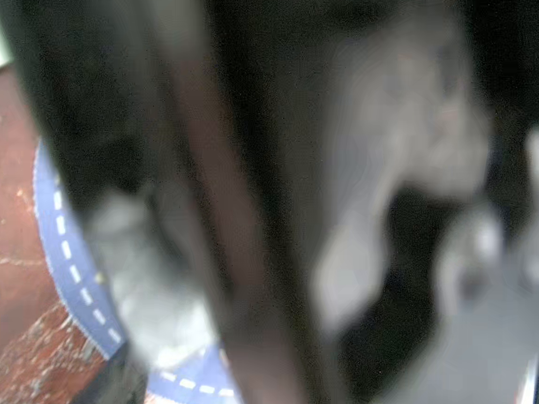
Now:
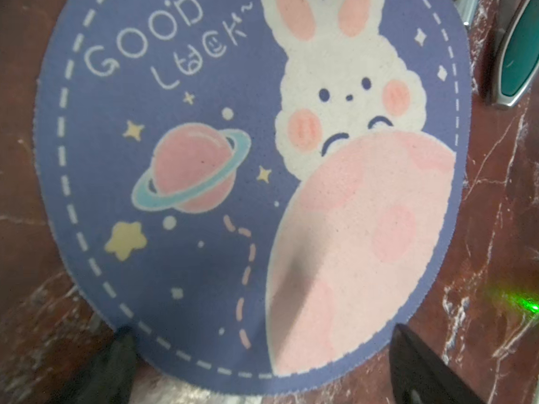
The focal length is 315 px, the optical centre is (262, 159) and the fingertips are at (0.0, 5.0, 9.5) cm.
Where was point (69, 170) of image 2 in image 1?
[63, 211]
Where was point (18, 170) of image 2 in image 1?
[18, 218]
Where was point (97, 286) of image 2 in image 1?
[89, 314]
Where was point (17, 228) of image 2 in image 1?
[17, 269]
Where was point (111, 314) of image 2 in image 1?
[102, 340]
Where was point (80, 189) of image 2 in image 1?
[73, 227]
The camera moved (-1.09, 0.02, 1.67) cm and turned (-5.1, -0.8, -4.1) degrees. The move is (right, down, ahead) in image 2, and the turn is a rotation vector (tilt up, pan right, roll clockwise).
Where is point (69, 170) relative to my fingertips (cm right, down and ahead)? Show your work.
Match in image 1: (63, 211)
Lens distortion: small
Corrected for the turn = (63, 211) rotated by (5.1, 0.8, 4.1) degrees = (69, 168)
Shift in y = 168 − 170 = -2 px, too small to triangulate
Estimated depth ≈ 9.2 cm
Right of the camera = (x − centre x) × depth ÷ focal length = (69 − 262) × 9.2 ÷ 315 = -5.6 cm
Down from the camera = (y − centre y) × depth ÷ focal length = (170 − 159) × 9.2 ÷ 315 = 0.3 cm
From the fingertips = (right, down, depth) − fingertips = (-5.6, 0.3, 9.2) − (0.0, 5.0, 9.5) = (-5.6, -4.7, -0.3) cm
If I closed now, would that point be between the fingertips? no
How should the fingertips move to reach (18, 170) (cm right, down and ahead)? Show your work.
Match in image 1: (18, 218)
Lens distortion: small
Corrected for the turn = (18, 218) rotated by (5.1, 0.8, 4.1) degrees = (25, 172)
Shift in x = 25 − 18 = 7 px, too small to triangulate
Estimated depth ≈ 8.8 cm
Right of the camera = (x − centre x) × depth ÷ focal length = (18 − 262) × 8.8 ÷ 315 = -6.8 cm
Down from the camera = (y − centre y) × depth ÷ focal length = (170 − 159) × 8.8 ÷ 315 = 0.3 cm
From the fingertips = (right, down, depth) − fingertips = (-6.8, 0.3, 8.8) − (0.0, 5.0, 9.5) = (-6.8, -4.7, -0.7) cm
If I closed now, would that point be between the fingertips? no
